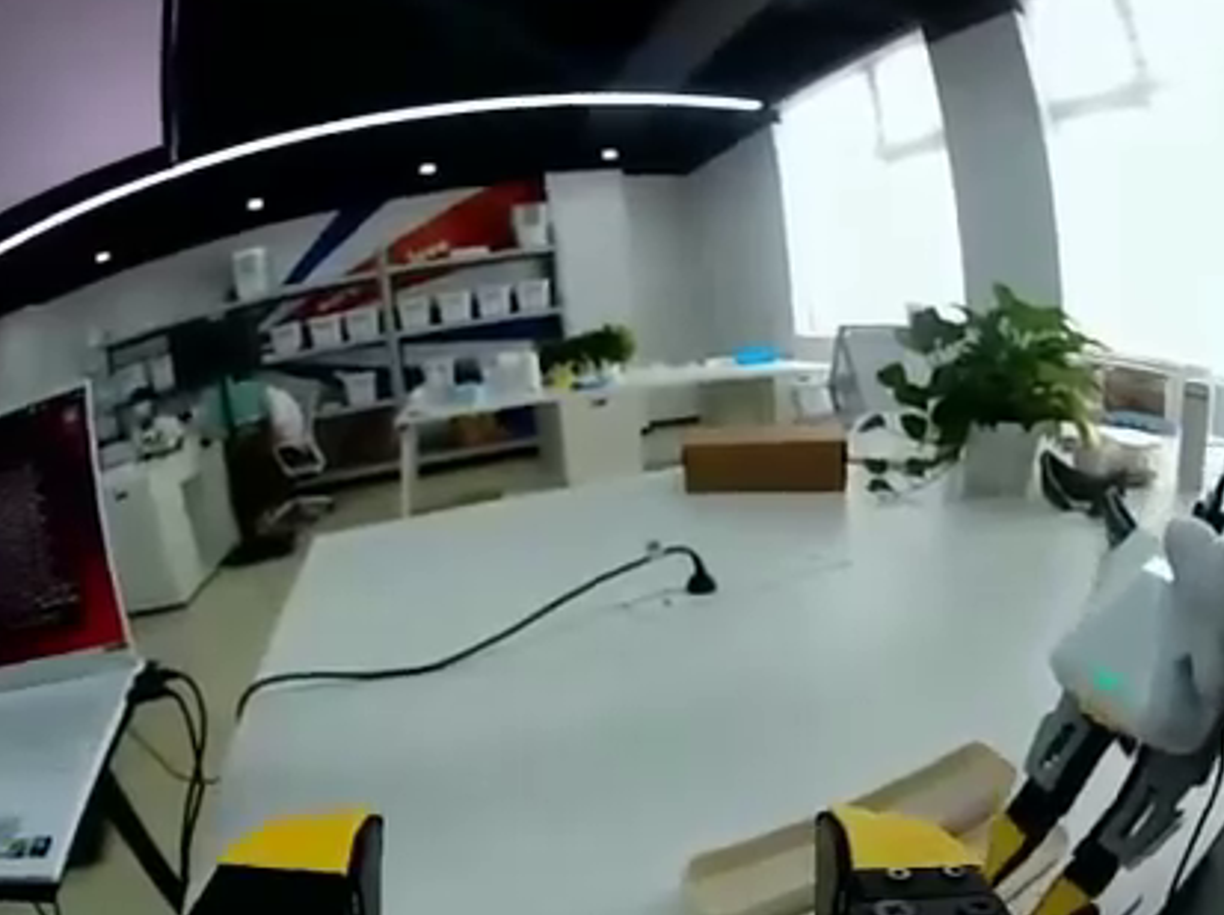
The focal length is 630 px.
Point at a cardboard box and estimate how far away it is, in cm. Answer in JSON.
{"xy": [733, 457], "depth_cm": 112.0}
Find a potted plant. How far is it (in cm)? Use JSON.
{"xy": [1009, 377], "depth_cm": 90.9}
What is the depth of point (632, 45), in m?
3.292
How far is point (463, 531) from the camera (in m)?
1.087
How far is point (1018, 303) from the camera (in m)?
0.932
